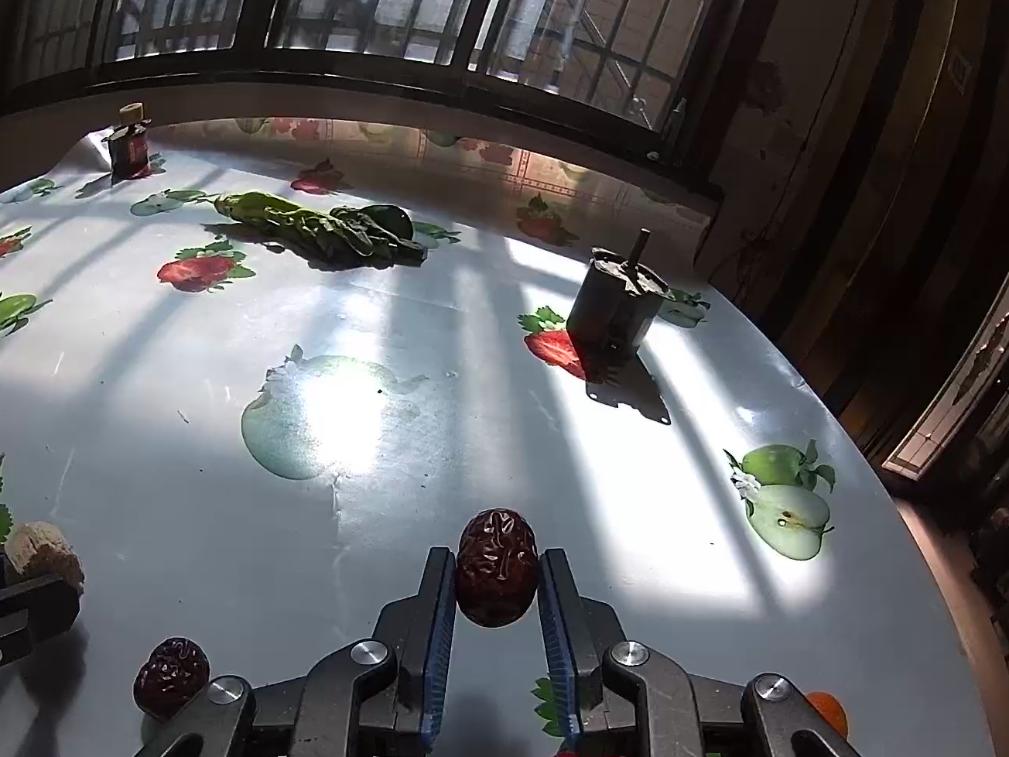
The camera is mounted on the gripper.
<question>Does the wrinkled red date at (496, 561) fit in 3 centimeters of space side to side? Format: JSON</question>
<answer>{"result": true}</answer>
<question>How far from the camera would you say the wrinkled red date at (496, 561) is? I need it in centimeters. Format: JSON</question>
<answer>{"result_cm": 11.1}</answer>
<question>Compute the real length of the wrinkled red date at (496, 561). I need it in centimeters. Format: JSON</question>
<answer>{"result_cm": 3.0}</answer>
